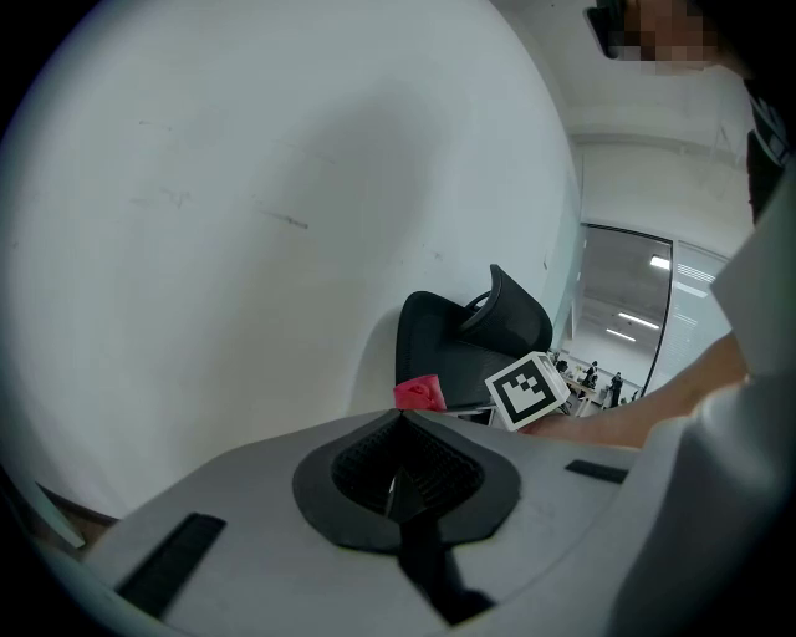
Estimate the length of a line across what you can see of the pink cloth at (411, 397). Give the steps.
True span ≈ 7.0 cm
Edge pixels: (394, 400), (441, 392)
Span in the image = √((441 - 394)² + (400 - 392)²) = 48 px
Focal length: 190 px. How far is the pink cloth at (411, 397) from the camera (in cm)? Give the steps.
Distance from the camera = focal length × true span / span in the image = 190 × 7.0 / 48 = 27.7 cm
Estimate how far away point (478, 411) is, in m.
0.206
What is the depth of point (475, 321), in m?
0.283
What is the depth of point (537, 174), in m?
0.586
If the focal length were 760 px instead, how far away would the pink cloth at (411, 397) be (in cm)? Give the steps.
Distance from the camera = focal length × true span / span in the image = 760 × 7.0 / 48 = 110.8 cm
